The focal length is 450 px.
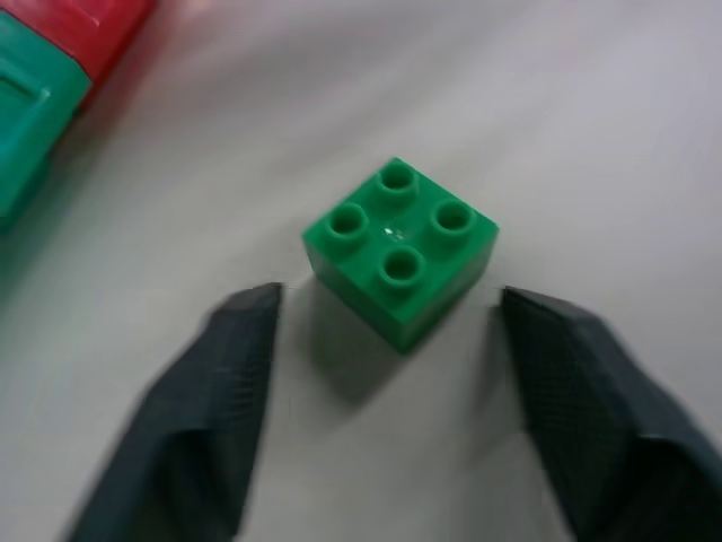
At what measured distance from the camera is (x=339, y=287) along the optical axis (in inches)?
4.04

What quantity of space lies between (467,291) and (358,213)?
0.111 feet

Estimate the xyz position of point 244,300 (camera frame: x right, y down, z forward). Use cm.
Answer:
(-2.4, 0.6, 9.3)

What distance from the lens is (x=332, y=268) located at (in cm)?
9.7

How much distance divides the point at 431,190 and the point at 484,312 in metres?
0.031

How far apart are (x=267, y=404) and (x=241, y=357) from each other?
30 mm

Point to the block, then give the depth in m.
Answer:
(401, 250), 0.090 m

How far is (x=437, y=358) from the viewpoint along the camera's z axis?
0.334ft

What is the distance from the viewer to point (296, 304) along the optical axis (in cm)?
11.1

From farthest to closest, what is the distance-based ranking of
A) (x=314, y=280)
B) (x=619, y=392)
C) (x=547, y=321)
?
(x=314, y=280) > (x=547, y=321) > (x=619, y=392)

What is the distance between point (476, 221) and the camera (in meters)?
0.094

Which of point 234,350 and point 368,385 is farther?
point 368,385

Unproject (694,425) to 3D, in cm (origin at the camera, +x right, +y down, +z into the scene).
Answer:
(4.7, 2.1, 6.1)

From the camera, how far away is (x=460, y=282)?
0.321 ft

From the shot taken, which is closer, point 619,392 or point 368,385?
point 619,392

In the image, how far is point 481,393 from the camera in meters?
0.097

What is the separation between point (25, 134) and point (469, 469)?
141 mm

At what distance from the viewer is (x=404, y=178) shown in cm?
10.2
